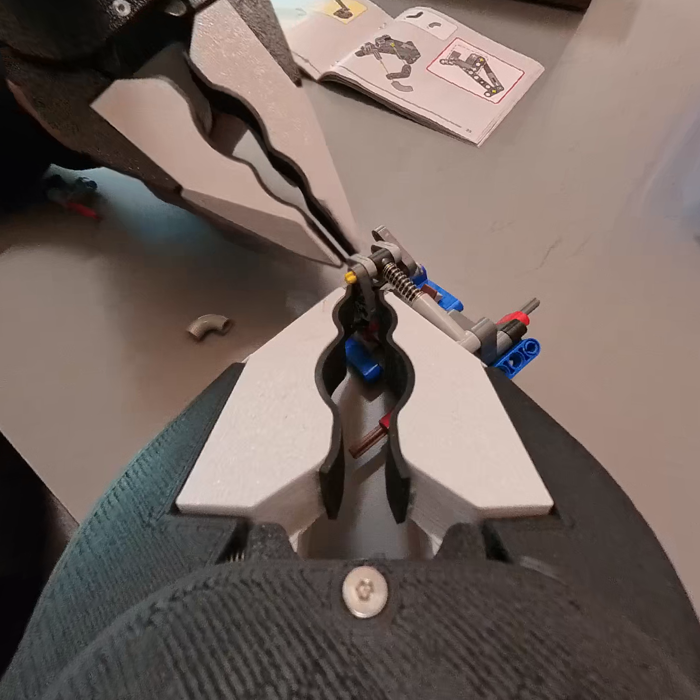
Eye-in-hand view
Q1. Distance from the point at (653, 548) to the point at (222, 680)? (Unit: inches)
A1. Approx. 2.4in

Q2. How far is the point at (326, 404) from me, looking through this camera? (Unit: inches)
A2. Approx. 3.3in

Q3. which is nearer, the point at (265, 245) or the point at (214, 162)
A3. The point at (214, 162)

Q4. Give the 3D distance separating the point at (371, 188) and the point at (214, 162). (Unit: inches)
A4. Approx. 4.5in

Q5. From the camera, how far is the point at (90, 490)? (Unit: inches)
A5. Approx. 6.6in

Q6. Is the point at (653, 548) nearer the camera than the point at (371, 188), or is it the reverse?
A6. The point at (653, 548)

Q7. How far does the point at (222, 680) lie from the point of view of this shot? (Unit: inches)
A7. Approx. 1.8in

